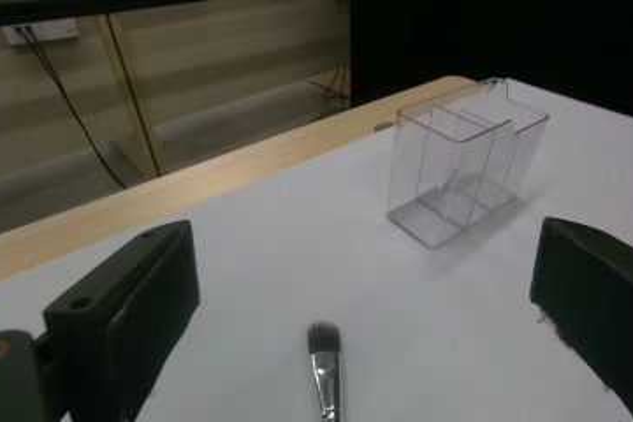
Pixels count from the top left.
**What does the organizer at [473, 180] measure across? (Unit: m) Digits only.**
0.147

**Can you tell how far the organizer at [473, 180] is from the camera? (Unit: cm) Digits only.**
28.7

